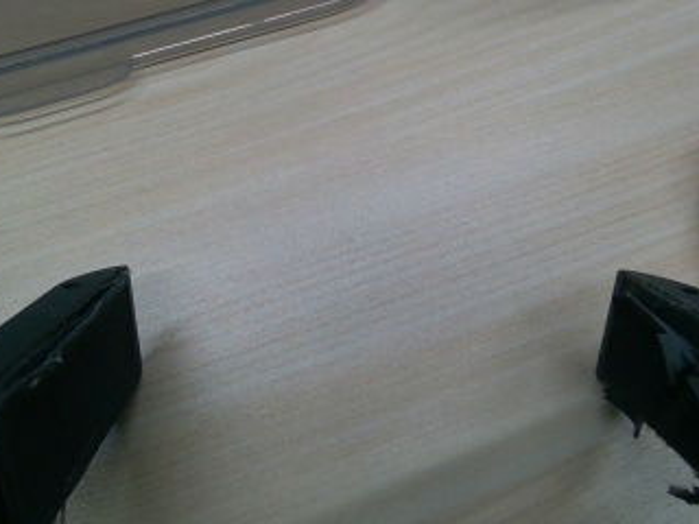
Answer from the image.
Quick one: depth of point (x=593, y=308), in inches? 4.2 in or so.
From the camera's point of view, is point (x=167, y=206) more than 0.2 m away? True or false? false
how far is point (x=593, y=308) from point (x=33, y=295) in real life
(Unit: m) Straight line: 0.123 m.
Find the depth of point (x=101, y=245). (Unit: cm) It's about 10.8 cm away.
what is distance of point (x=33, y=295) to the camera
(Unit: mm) Looks like 101 mm.
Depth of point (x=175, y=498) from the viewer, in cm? 8.7 cm, roughly.
